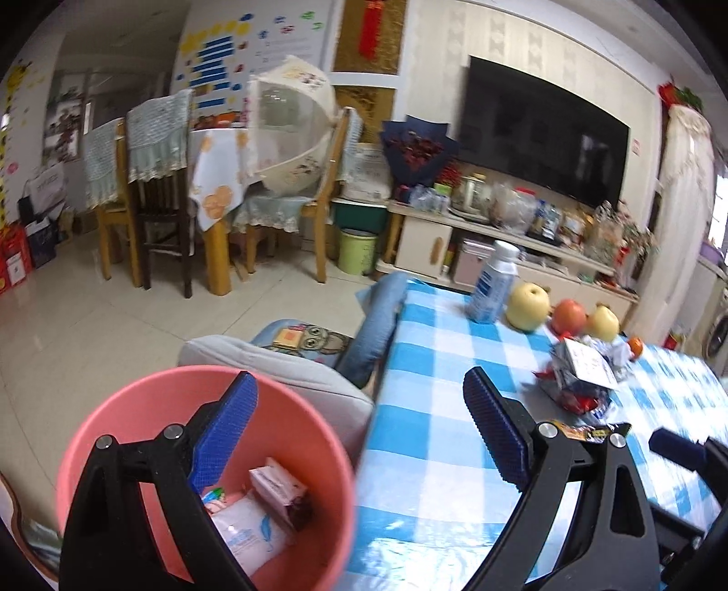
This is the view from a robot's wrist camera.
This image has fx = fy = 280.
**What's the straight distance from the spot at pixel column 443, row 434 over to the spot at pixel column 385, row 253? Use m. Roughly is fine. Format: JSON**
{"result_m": 1.33}

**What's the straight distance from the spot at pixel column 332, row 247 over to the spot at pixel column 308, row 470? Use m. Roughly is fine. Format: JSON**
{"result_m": 1.57}

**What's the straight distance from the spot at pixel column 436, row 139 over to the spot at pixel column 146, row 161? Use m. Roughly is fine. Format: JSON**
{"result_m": 1.44}

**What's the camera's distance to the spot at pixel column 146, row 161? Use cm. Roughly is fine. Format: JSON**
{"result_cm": 80}

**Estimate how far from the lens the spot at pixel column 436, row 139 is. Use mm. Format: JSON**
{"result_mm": 1324}

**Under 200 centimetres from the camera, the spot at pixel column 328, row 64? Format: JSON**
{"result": true}

